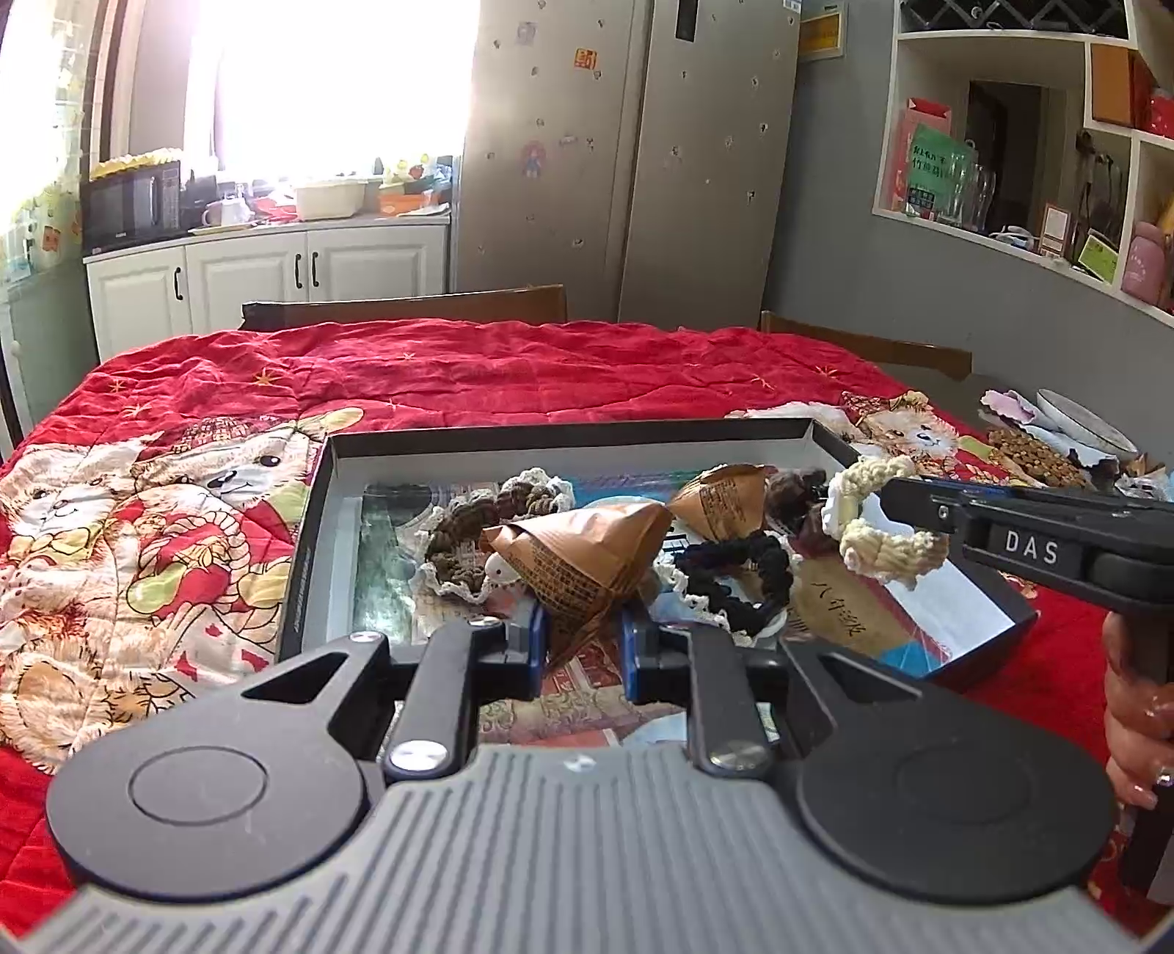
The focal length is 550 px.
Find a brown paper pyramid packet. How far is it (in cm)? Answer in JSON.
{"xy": [580, 561], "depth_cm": 13.3}
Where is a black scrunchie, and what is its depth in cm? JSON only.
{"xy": [698, 561], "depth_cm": 24.1}
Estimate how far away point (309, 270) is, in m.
1.51
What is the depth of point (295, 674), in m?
0.08
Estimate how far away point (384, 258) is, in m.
1.57
